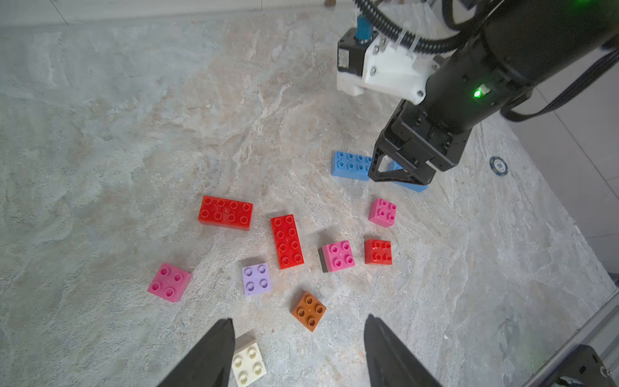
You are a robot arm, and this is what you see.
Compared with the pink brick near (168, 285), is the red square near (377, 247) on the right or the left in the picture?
right
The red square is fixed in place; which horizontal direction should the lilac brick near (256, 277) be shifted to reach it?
right
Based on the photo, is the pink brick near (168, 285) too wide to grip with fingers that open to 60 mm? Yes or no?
no
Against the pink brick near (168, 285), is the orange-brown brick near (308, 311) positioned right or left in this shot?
right
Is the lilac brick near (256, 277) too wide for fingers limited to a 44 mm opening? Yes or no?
no
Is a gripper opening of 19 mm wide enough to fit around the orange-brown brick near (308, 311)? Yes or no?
no
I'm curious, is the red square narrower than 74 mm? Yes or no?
yes
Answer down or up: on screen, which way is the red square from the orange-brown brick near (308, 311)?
up
